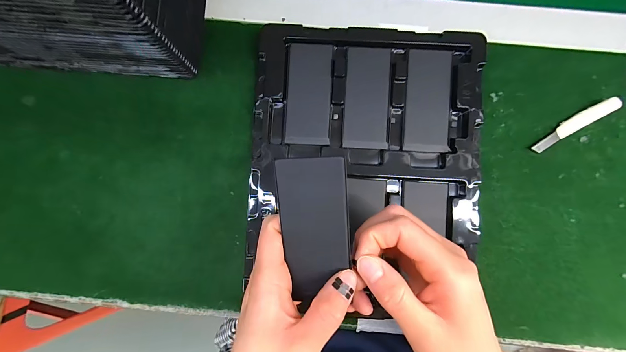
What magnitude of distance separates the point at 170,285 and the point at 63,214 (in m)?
0.132

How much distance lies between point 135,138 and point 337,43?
22.6 cm

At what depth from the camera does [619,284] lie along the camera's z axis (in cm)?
27.1

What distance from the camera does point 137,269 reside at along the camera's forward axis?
277mm

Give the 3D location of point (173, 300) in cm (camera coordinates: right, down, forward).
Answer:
(-13.9, 12.5, 27.4)

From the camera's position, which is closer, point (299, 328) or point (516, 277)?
point (299, 328)

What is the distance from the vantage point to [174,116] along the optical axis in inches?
11.12

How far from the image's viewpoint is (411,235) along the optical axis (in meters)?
0.169

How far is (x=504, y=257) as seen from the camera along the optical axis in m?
0.271

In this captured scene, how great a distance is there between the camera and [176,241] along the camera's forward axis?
0.276 metres

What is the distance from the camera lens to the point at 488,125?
0.274 metres

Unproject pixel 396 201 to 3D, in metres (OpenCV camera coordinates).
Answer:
(0.081, 0.024, 0.264)

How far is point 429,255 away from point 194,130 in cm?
24.3

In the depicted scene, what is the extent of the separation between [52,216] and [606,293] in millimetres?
559

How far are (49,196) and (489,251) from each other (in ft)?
1.464

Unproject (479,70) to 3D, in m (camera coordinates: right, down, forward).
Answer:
(0.158, -0.100, 0.261)

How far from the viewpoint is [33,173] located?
0.279 m

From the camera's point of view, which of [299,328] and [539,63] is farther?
[539,63]

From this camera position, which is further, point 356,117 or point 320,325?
point 356,117

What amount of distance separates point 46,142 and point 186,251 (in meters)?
0.184

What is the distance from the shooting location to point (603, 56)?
27.9cm
